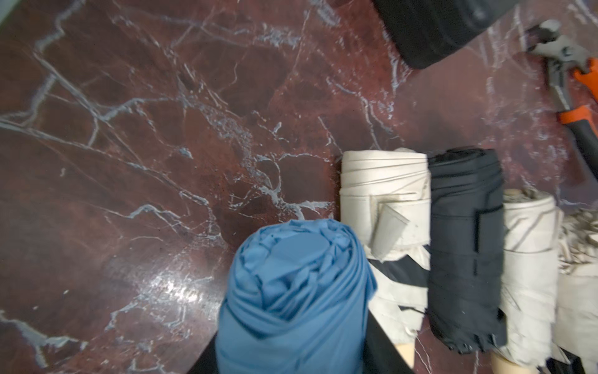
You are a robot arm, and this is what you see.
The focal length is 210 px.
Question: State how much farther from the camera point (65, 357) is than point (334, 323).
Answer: ~2.4 inches

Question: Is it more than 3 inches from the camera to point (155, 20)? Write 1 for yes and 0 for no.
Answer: 1

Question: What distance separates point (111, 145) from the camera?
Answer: ~5.2 inches

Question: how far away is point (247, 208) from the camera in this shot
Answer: ~6.0 inches

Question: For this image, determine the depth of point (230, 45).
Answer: ~5.9 inches

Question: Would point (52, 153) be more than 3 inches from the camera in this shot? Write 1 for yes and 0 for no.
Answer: 1

